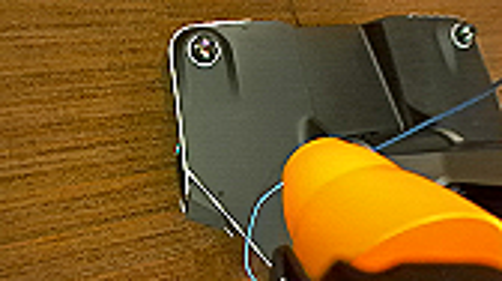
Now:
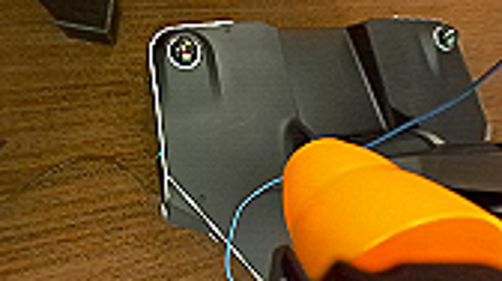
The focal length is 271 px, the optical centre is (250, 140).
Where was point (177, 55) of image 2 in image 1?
[196, 52]
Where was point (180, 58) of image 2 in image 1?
[199, 55]
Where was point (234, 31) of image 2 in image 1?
[252, 30]
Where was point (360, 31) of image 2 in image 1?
[375, 28]
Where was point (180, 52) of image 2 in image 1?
[199, 49]
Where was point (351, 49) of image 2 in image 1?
[365, 45]
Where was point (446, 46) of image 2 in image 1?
[464, 43]
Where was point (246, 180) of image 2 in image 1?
[264, 177]
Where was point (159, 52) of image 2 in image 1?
[179, 47]
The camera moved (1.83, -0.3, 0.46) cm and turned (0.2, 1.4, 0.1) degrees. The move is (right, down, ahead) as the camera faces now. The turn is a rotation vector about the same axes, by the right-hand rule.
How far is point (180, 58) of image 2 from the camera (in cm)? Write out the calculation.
Same point in image 1: (199, 55)
Lens distortion: small
Corrected for the turn = (199, 55) rotated by (-0.2, -1.4, -0.1) degrees = (192, 56)
Parallax in x = 192 - 180 = 12 px
Pixels from centre = 192 - 250 = -58 px
Depth = (focal length * move right - pixels from centre * move ahead) / parallax = (271 * 1.83 - (-58) * 0.46) / 12 = (495.93 - (-26.68)) / 12 = 522.61 / 12 = 43.6 cm
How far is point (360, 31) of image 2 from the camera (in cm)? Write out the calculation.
Same point in image 1: (375, 28)
Lens distortion: small
Corrected for the turn = (375, 28) rotated by (-0.2, -1.4, -0.1) degrees = (367, 30)
Parallax in x = 367 - 360 = 7 px, too small to triangulate
Depth: about 55.3 cm
